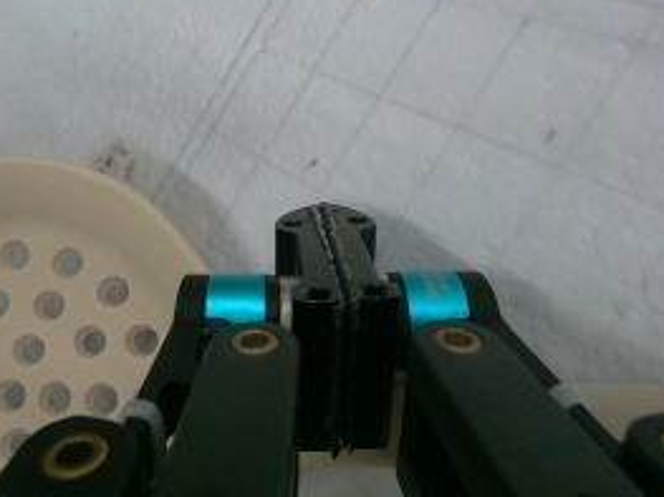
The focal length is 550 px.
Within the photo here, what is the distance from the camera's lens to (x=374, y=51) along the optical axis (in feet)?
0.396

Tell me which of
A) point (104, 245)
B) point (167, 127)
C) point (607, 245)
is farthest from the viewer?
point (167, 127)

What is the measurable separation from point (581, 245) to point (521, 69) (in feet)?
0.114

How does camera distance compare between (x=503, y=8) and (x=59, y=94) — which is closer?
(x=503, y=8)

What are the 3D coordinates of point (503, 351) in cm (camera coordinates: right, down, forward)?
(1.9, 1.2, 6.5)

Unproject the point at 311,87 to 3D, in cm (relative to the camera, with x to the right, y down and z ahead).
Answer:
(-0.5, -3.8, 12.7)

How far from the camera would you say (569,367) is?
8.9 cm

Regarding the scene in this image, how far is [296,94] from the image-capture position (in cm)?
12.8

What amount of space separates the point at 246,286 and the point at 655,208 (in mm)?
63

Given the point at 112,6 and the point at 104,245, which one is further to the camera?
the point at 112,6

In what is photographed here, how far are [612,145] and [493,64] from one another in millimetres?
27

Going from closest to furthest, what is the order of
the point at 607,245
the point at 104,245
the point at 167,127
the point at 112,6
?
the point at 607,245 → the point at 104,245 → the point at 167,127 → the point at 112,6

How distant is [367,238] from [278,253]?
0.015m

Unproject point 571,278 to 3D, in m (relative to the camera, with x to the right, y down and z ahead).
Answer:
(0.037, 0.005, 0.091)

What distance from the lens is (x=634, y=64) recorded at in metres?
0.095

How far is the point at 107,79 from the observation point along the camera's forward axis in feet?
0.552

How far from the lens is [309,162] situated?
12.1 centimetres

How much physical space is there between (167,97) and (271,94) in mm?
37

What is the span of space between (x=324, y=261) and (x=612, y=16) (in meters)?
0.067

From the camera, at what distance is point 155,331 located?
12.3 cm

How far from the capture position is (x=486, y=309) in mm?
76

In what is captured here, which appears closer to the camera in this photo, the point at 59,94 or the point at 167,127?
the point at 167,127

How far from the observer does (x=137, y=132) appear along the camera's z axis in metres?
0.154
